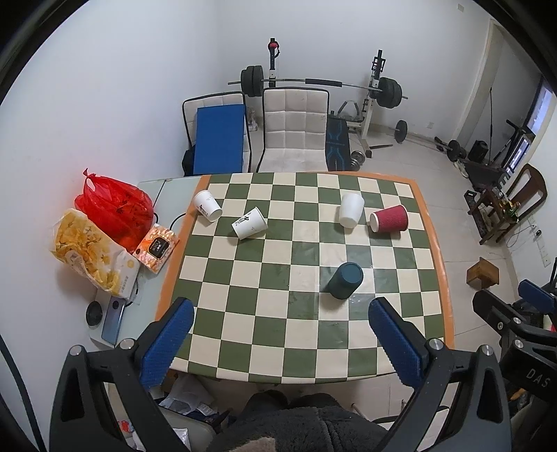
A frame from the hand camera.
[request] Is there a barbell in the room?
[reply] Yes, a barbell rests on a rack at the back.
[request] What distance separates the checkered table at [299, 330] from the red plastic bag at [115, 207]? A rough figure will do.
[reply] 638 millimeters.
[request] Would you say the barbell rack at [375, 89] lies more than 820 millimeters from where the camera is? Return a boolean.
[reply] True
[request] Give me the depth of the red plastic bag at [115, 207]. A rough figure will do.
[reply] 507 millimeters.
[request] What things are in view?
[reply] Checkered table, cups, chairs, barbells, plastic bag, snack bag, phone, robot gripper parts
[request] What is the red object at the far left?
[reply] A red plastic bag
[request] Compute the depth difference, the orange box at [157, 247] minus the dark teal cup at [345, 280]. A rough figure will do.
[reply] 115 millimeters.
